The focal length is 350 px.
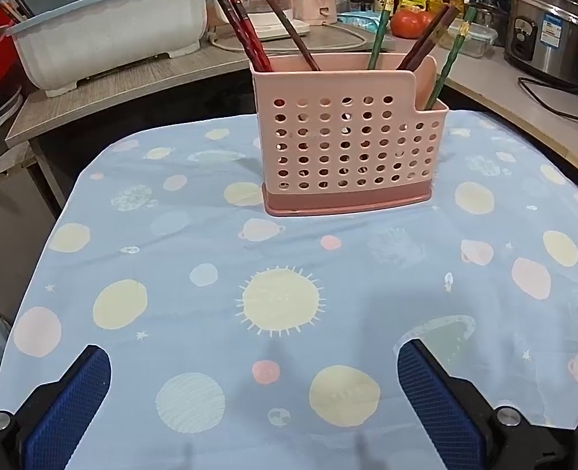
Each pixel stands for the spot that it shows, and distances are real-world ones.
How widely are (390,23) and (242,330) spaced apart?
0.888m

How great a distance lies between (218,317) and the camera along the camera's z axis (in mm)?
269

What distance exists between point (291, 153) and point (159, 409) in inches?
9.35

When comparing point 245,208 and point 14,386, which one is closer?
point 14,386

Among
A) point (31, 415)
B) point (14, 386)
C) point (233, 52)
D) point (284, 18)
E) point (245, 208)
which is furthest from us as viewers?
point (233, 52)

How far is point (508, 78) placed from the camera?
2.044ft

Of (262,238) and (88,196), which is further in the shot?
(88,196)

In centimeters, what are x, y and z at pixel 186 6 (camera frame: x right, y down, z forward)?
(-18.5, -44.1, 55.6)

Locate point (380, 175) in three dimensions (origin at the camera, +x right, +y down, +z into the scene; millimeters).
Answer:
(91, -58, 338)

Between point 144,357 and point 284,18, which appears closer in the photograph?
point 144,357

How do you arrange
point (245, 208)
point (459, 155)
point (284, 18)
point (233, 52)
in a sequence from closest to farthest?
1. point (284, 18)
2. point (245, 208)
3. point (459, 155)
4. point (233, 52)

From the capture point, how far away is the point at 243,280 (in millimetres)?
297

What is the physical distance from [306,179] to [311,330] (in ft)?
0.472

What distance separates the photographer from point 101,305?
274 millimetres

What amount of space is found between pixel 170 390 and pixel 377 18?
1.026 m

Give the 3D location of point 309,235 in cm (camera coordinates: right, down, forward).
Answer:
(2.0, 0.1, 33.4)

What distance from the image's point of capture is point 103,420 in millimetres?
201

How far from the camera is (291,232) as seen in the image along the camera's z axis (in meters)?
0.337

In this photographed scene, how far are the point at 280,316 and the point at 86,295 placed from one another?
17.8 cm

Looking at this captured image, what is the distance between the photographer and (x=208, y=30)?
0.704m

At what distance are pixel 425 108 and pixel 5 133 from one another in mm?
781

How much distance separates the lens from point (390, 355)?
241 mm

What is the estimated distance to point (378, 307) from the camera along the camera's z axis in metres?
0.273
